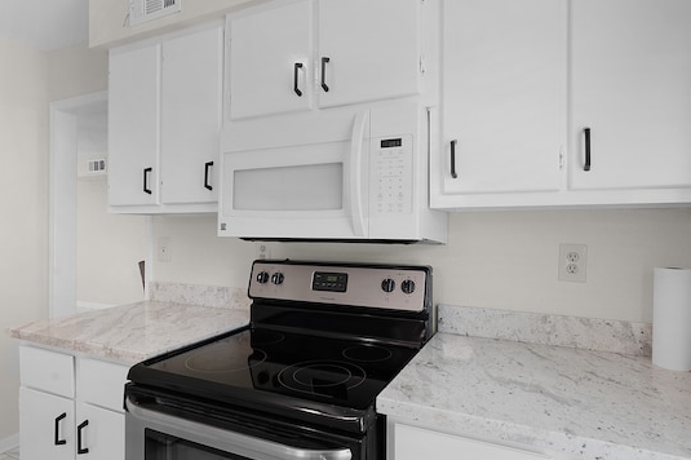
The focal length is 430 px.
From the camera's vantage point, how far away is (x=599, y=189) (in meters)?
1.17

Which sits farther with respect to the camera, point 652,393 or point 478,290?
point 478,290

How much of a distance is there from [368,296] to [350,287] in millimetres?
83

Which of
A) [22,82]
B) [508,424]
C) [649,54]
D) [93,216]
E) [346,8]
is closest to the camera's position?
[508,424]

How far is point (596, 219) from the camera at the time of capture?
56.8 inches

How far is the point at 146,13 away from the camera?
1.85 metres

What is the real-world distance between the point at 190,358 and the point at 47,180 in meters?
2.20

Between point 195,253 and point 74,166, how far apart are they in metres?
1.43

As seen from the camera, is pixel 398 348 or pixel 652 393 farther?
pixel 398 348

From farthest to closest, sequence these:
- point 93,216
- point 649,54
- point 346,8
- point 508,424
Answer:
point 93,216, point 346,8, point 649,54, point 508,424

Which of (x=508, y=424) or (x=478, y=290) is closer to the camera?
(x=508, y=424)

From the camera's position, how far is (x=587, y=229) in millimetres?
1456

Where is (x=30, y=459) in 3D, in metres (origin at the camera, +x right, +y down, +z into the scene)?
(-1.23, 0.89, 1.72)

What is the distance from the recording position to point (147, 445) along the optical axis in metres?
1.29

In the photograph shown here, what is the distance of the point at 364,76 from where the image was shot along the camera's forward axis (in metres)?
1.43

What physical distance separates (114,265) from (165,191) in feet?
15.4

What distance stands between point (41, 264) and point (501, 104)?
299 cm

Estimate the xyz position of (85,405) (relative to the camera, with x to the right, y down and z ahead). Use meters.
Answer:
(-0.92, 0.62, 1.56)

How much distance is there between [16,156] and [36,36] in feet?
2.45

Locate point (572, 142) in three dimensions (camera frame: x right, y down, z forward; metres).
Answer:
(0.63, -0.24, 1.20)

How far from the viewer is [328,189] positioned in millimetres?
1476

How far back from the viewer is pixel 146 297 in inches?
92.3

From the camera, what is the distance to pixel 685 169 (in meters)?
1.08
